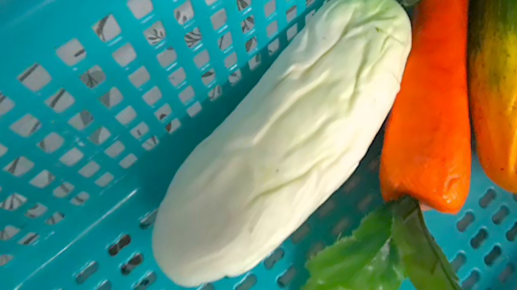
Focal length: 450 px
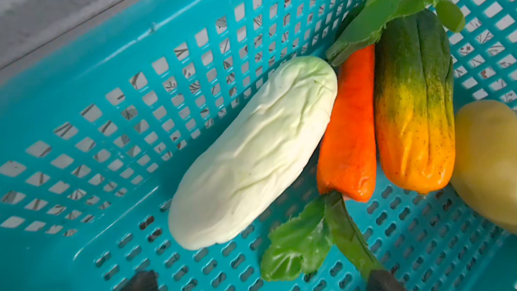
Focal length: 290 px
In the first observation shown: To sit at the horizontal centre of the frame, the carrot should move left.
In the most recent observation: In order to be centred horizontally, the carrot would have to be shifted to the left.
